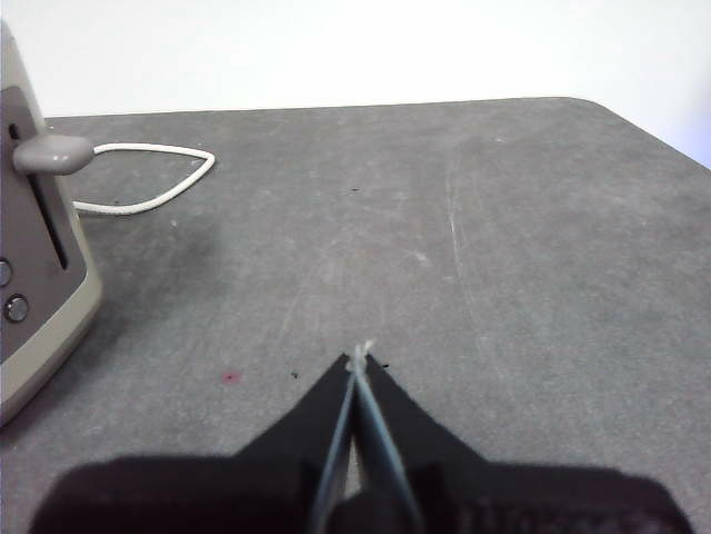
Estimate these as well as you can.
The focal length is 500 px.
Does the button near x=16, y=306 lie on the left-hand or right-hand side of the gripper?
It's left for the button near x=16, y=306.

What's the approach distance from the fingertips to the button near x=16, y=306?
Roughly 0.101 m.

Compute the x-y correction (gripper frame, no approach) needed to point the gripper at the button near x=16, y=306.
Move the gripper 0.165 m left and 0.032 m down.

